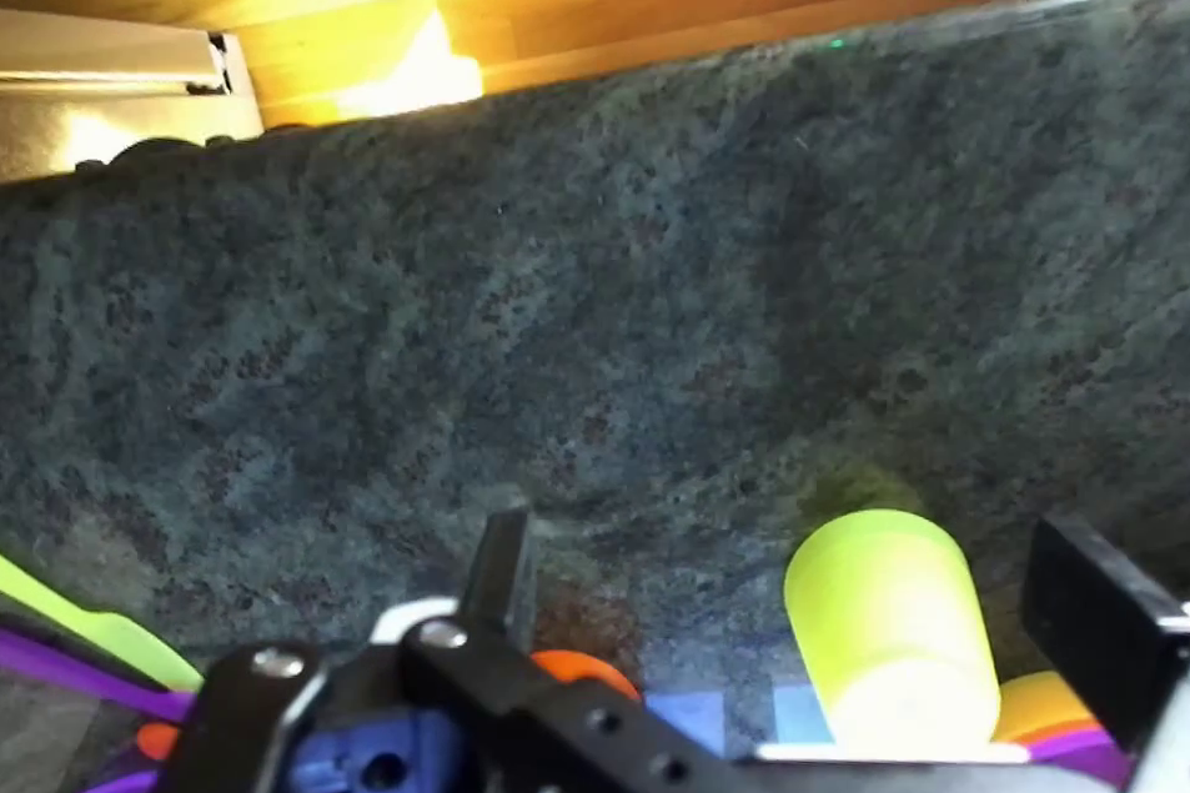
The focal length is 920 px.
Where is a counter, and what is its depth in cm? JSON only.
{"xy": [546, 339], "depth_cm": 36.0}
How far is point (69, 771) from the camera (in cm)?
47.6
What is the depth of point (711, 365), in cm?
35.7
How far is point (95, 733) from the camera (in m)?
0.46
